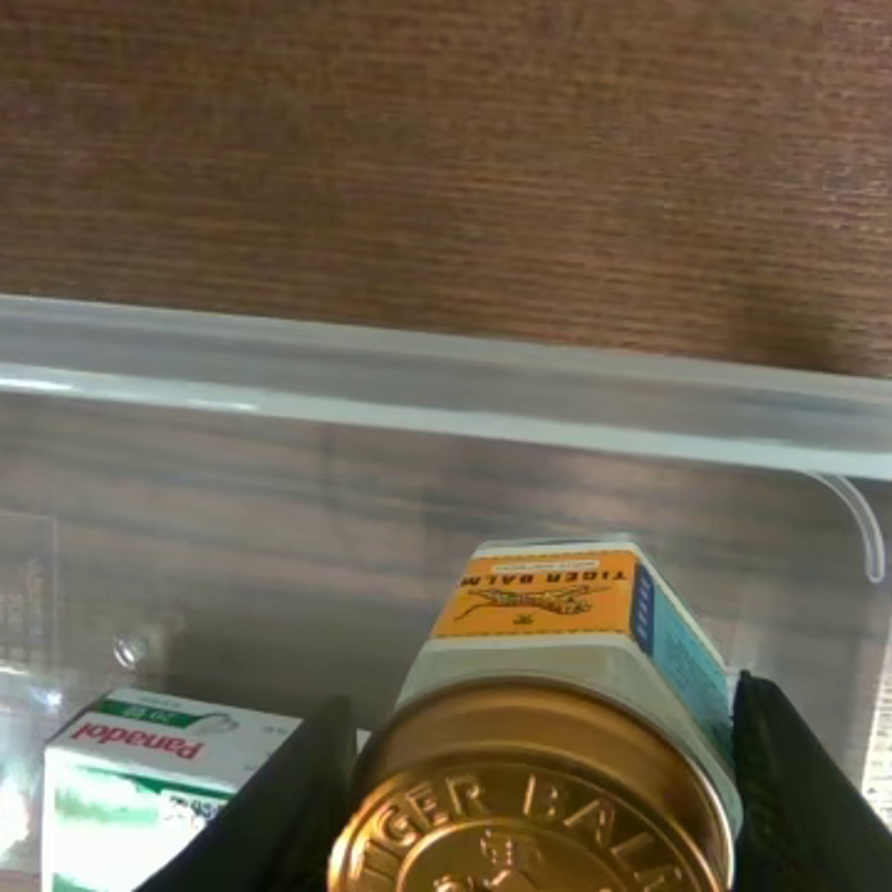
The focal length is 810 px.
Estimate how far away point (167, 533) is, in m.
0.159
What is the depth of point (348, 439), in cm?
15.5
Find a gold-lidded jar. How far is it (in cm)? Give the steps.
Pixel: (531, 791)
Opposite edges: (355, 784), (709, 784)
Size in pixels = 709 − 355 = 354 px
Physical size ≈ 3.2 cm
Distance from the camera = focal length × physical size / size in pixels = 810 × 3.2 / 354 = 7.3 cm
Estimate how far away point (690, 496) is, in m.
0.152
